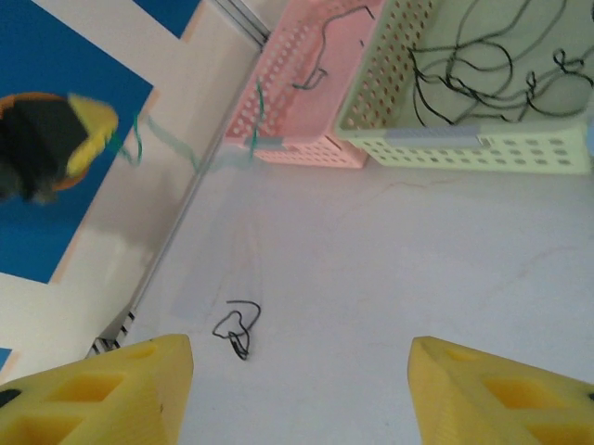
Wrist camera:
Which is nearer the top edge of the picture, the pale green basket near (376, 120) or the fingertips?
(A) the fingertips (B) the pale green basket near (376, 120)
B
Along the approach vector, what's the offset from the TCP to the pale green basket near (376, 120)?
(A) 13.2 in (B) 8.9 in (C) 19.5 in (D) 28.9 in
A
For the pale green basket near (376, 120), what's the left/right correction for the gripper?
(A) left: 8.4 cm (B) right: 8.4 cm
B
